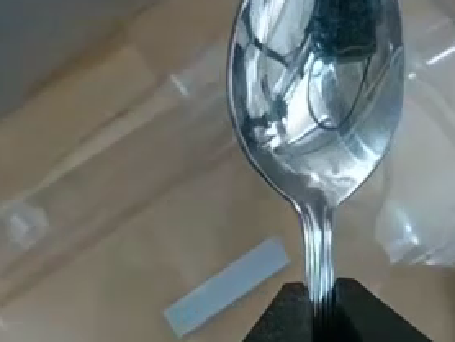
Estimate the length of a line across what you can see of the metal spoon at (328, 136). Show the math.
Actual size: about 3.3 cm
Opposite edges: (236, 136), (390, 136)
Size in pixels = 390 - 236 = 154 px
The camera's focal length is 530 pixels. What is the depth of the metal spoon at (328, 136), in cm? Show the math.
Distance = focal length * actual size / size in pixels = 530 * 3.3 / 154 = 11.4 cm
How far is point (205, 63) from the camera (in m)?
0.154
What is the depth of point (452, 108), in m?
0.155
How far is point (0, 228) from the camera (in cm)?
15.2
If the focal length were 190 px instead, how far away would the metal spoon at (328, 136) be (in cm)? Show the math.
Distance = focal length * actual size / size in pixels = 190 * 3.3 / 154 = 4.1 cm
